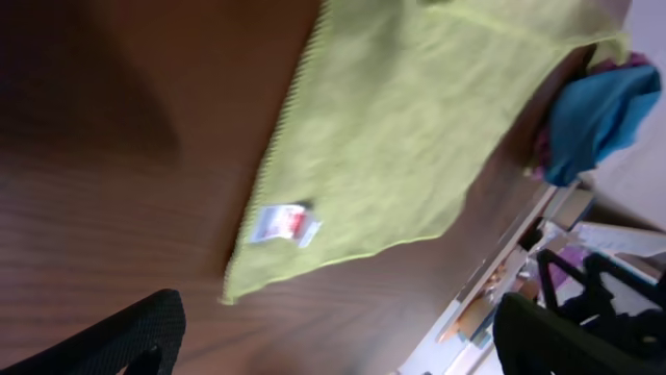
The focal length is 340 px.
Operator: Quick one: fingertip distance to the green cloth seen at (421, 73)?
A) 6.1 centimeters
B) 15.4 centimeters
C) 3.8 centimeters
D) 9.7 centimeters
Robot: B)
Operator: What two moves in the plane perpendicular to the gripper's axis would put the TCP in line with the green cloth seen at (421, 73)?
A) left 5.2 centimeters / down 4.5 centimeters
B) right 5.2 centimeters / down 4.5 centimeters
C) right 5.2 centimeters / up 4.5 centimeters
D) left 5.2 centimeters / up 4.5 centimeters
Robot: C)
